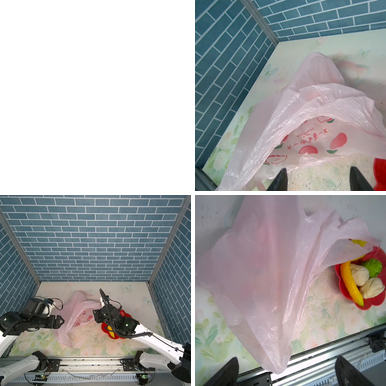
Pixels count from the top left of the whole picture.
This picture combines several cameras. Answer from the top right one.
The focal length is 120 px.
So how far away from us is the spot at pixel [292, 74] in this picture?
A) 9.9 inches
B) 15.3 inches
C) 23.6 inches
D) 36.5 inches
C)
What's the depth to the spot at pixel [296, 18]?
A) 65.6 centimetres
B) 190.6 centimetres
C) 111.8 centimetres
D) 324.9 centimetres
A)
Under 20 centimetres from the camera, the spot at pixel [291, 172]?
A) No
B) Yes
A)
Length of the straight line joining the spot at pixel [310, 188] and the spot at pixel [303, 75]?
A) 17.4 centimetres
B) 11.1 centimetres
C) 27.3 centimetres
C)
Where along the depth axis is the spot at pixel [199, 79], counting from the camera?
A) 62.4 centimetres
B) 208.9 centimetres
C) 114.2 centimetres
A)
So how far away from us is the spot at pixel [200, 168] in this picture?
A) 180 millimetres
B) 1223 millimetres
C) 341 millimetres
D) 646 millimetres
D)
